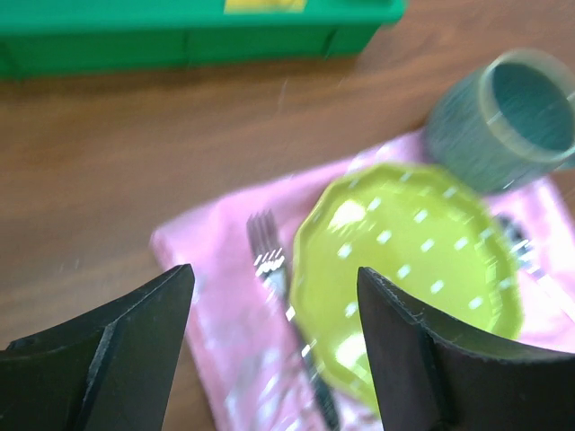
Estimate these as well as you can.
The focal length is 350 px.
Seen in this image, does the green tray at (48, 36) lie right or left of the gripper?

left

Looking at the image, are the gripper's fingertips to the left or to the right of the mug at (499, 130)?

left

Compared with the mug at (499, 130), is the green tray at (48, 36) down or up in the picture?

up

